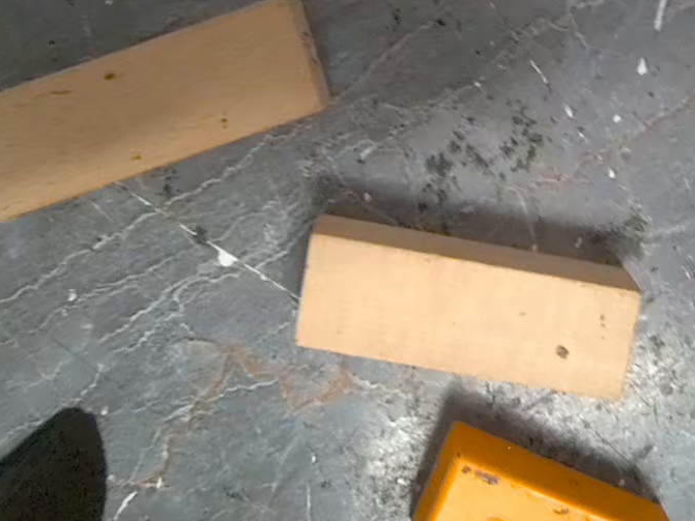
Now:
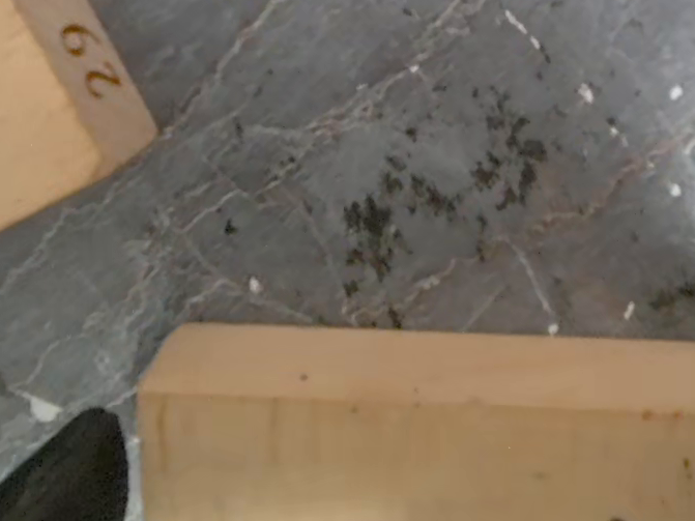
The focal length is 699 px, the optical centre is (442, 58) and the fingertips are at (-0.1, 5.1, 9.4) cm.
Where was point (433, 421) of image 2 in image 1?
[470, 273]
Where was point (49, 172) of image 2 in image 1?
[291, 106]
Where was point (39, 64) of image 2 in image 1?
[299, 49]
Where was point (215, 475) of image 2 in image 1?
[343, 289]
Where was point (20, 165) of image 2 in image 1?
[276, 100]
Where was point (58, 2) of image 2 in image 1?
[302, 18]
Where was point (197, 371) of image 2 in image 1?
[340, 229]
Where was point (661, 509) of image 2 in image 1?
[586, 343]
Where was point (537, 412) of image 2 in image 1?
[527, 277]
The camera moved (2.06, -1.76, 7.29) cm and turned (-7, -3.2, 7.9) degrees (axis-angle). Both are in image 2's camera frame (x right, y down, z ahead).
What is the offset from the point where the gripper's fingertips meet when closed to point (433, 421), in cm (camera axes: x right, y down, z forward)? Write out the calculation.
Same point in image 1: (470, 273)
Lens distortion: small
With the camera's turn undone = (470, 273) rotated by (7, 3.2, -7.9) degrees = (531, 175)
Parallax in y = 175 - 421 = -246 px
Pixels from centre = 175 - 58 = 117 px
Depth = (focal length * move down - pixels from centre * move ahead) / parallax = (699 * (-1.76) - 117 * 7.29) / (-246) = (-1230.24 - 852.93) / (-246) = -2083.17 / (-246) = 8.5 cm
Right of the camera ~ -0.1 cm
Down from the camera ~ 4.1 cm
Offset = (right, down, depth) - fingertips = (-0.1, 4.1, 8.5) - (-0.1, 5.1, 9.4) = (0.0, -1.0, -0.9) cm
Would closing now pinch that exact spot? maybe
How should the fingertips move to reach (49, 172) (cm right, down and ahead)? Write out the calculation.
Same point in image 1: (291, 106)
Lens distortion: small
With the camera's turn undone = (291, 106) rotated by (7, 3.2, -7.9) degrees = (334, 38)
Parallax in x = 334 - 49 = 285 px
Pixels from centre = 334 - 442 = -108 px
Depth = (focal length * move right - pixels from centre * move ahead) / parallax = (699 * 2.06 - (-108) * 7.29) / 285 = (1439.94 - (-787.32)) / 285 = 2227.26 / 285 = 7.8 cm
Right of the camera = (x - centre x) * depth / focal length = (49 - 442) * 7.8 / 699 = -4.4 cm
Down from the camera = (y - centre y) * depth / focal length = (172 - 58) * 7.8 / 699 = 1.3 cm
Offset = (right, down, depth) - fingertips = (-4.4, 1.3, 7.8) - (-0.1, 5.1, 9.4) = (-4.3, -3.8, -1.6) cm
Would closing now pinch that exact spot? no
